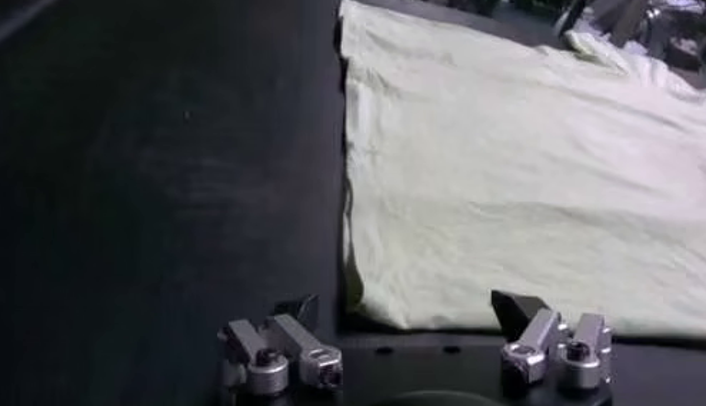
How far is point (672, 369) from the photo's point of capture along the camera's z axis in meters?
0.25

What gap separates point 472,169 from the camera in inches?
13.54

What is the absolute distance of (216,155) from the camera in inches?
11.87

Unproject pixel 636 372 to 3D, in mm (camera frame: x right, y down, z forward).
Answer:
(155, 92, 245)

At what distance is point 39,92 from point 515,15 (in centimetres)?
372.8

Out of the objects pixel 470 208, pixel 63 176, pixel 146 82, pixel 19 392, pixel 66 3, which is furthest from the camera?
pixel 66 3

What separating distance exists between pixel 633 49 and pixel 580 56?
2.62m

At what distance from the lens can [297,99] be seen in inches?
14.67

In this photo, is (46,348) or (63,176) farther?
(63,176)

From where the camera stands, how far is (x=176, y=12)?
440 millimetres

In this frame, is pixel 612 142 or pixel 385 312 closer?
pixel 385 312

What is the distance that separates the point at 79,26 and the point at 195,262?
260 mm

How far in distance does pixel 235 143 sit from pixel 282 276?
0.369 ft

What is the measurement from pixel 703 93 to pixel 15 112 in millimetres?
736

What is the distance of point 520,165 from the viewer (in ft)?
1.19

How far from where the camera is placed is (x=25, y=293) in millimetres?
208

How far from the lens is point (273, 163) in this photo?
0.31 meters

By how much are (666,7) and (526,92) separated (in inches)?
78.38

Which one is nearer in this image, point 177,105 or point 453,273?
point 453,273

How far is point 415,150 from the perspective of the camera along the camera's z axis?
0.35 metres

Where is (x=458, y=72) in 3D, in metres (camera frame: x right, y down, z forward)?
(0.106, -0.132, 0.464)

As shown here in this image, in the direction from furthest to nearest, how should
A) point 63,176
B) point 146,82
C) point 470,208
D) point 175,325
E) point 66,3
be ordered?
point 66,3, point 146,82, point 470,208, point 63,176, point 175,325

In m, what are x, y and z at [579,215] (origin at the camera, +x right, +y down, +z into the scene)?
(0.162, 0.009, 0.323)
